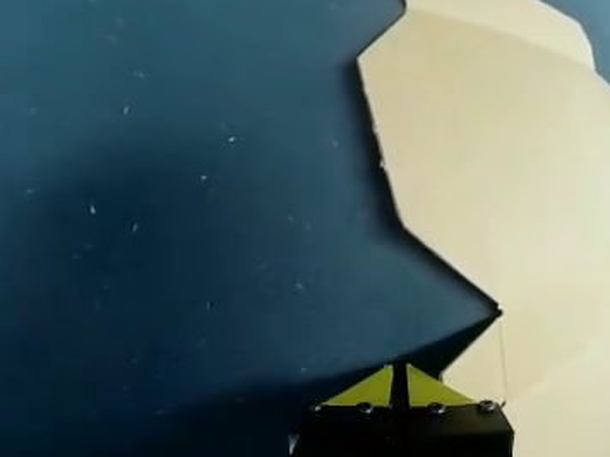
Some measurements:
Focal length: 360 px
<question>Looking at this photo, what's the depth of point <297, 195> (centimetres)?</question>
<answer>11.0</answer>
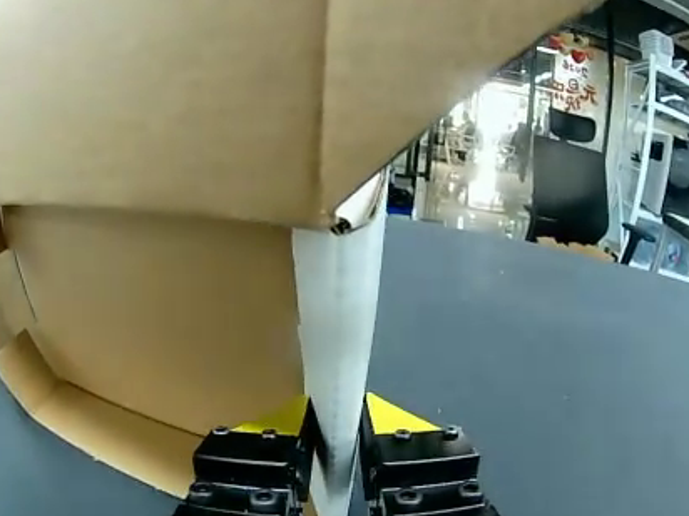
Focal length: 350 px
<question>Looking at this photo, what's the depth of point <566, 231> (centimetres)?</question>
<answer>140.9</answer>
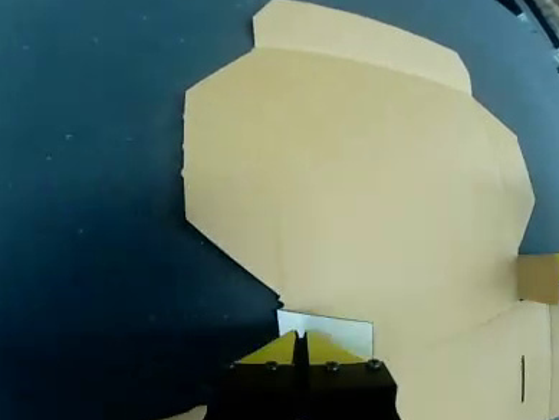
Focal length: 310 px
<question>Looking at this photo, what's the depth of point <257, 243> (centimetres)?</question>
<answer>13.2</answer>
